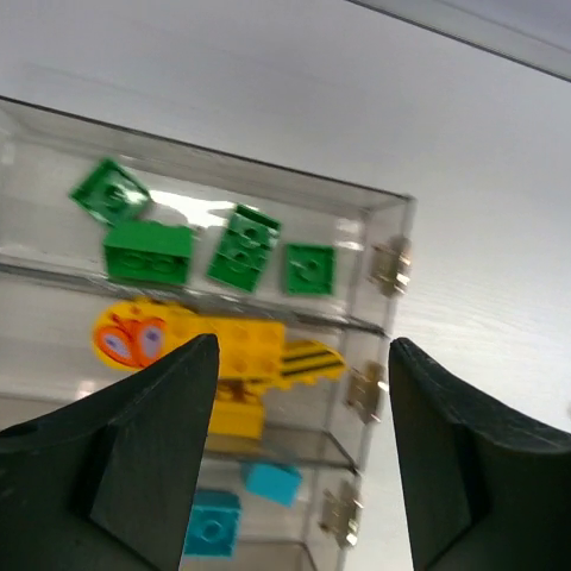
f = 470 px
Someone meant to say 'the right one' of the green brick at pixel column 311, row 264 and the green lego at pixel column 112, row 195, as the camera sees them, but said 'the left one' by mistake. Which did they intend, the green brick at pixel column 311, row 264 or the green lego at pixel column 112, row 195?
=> the green brick
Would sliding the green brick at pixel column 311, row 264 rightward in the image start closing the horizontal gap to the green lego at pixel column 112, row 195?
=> no
